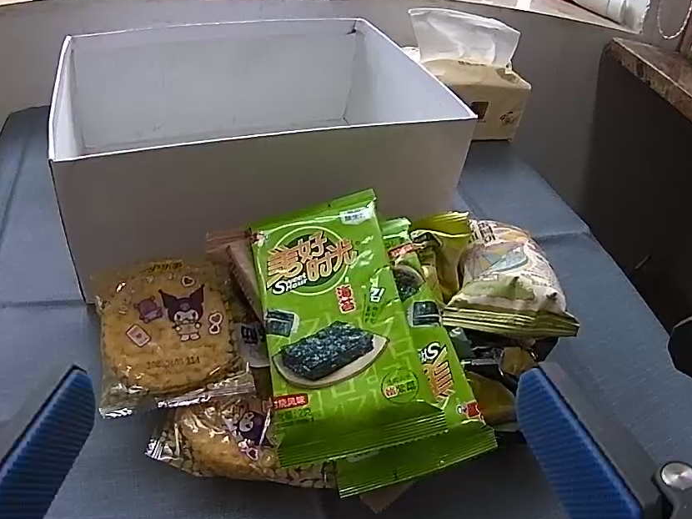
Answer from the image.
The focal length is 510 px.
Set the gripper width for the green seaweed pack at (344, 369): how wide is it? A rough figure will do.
0.07 meters
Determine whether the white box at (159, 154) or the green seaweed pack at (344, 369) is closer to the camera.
the green seaweed pack
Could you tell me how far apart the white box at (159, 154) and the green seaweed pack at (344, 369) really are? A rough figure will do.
0.15 meters
